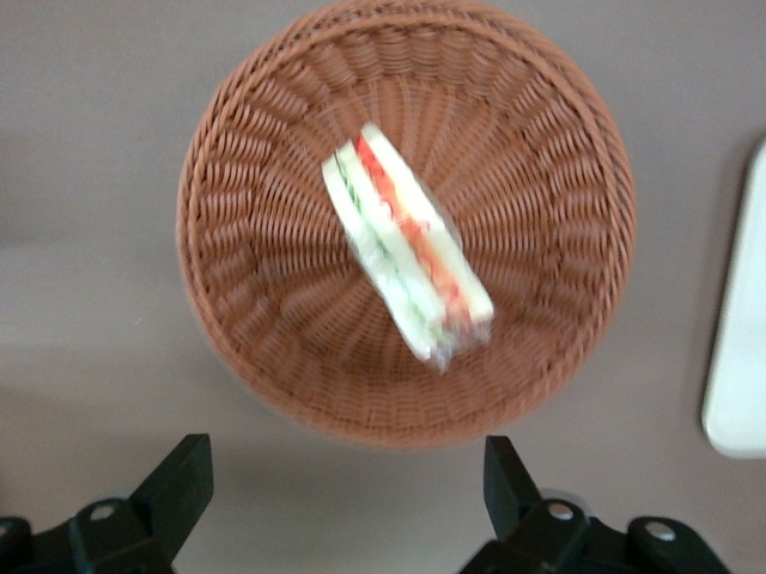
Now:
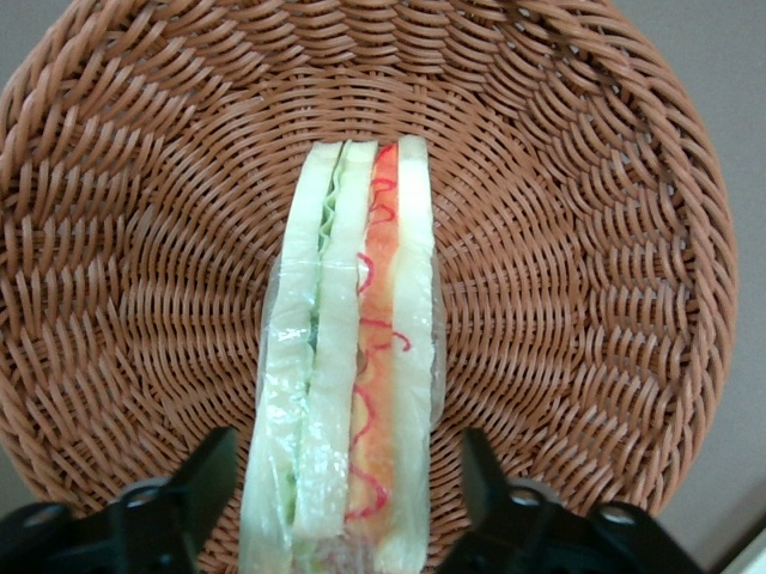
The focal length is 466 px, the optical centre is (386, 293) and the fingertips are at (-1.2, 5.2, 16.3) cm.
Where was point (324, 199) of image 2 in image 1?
[346, 188]
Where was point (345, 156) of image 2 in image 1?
[340, 159]
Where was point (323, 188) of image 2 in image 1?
[342, 184]
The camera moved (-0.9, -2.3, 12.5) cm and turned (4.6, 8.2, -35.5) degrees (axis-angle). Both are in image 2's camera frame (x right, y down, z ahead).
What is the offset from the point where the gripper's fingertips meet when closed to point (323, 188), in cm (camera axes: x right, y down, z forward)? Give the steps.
In image 1: (342, 184)
Lens distortion: small, but the shift is too small to rely on once the turn is undone
Depth ≈ 15.9 cm
Right of the camera = (x − centre x) × depth ÷ focal length = (323 − 386) × 15.9 ÷ 466 = -2.1 cm
Down from the camera = (y − centre y) × depth ÷ focal length = (188 − 293) × 15.9 ÷ 466 = -3.6 cm
Offset = (right, down, depth) − fingertips = (-2.1, -3.6, 15.9) − (-1.2, 5.2, 16.3) = (-0.9, -8.8, -0.4) cm
Would closing now pinch that exact spot? no
